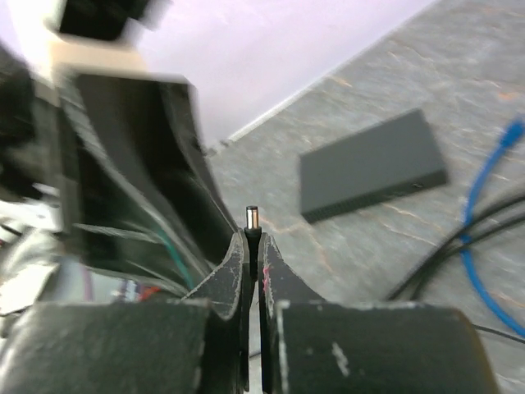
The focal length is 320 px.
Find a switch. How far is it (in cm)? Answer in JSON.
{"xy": [373, 168], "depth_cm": 35.5}
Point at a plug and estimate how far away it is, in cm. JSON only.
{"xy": [515, 127], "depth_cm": 30.4}
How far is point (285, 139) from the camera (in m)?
0.524
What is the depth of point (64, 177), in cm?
15.9
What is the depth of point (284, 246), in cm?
39.3
